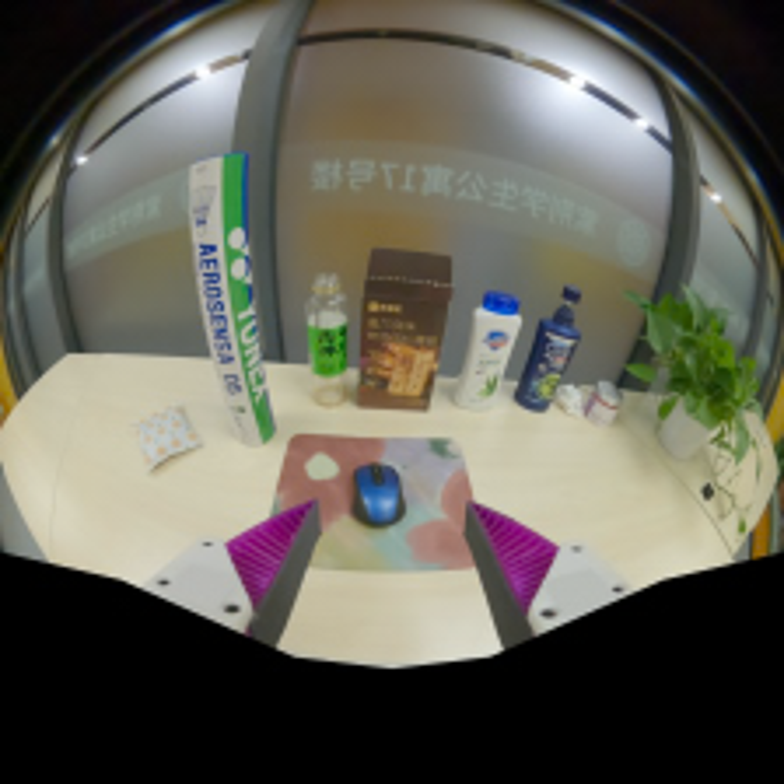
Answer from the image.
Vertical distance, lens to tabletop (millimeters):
336
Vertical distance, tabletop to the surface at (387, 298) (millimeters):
193
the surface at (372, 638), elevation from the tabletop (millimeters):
0
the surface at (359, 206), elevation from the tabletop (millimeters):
300
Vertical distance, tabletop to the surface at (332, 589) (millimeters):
0
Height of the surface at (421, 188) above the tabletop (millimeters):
346
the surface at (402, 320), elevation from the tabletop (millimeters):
164
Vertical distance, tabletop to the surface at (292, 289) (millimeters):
121
